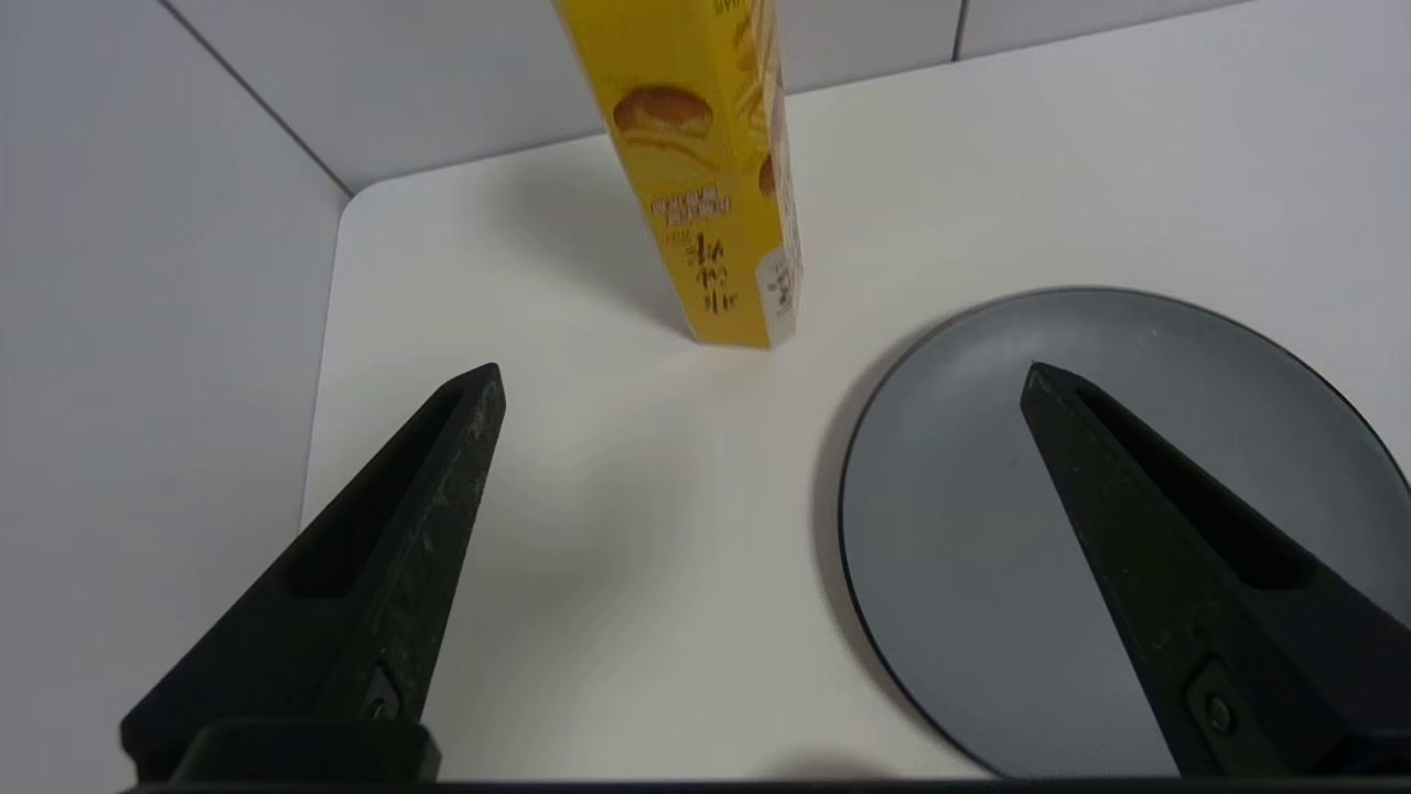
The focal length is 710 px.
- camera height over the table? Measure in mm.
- Approximately 337 millimeters.
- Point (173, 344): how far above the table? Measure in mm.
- Approximately 93 millimeters.
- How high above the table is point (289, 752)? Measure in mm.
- Approximately 282 millimeters.
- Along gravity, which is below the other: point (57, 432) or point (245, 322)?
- Point (245, 322).
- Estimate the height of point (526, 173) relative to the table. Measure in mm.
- Approximately 0 millimeters.
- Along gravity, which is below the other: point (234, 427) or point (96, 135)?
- Point (234, 427).
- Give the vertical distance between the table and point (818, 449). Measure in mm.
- Approximately 0 millimeters.
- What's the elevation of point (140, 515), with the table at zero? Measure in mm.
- Approximately 92 millimeters.
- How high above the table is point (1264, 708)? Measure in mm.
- Approximately 253 millimeters.
